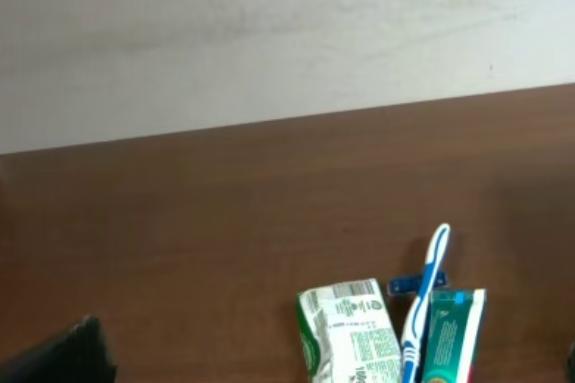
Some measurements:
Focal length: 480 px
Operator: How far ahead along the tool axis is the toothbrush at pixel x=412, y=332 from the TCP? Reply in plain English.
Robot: Along the gripper's pointing direction, the toothbrush at pixel x=412, y=332 lies ahead of the fingertips by 5.3in.
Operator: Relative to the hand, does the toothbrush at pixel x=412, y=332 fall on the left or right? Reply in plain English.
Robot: To reach the toothbrush at pixel x=412, y=332, the hand has to go right.
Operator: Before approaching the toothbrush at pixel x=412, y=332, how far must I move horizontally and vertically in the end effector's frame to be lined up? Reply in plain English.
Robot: To line the gripper up with the toothbrush at pixel x=412, y=332 in its own frame, it should move 1.6in right and 5.2in down.
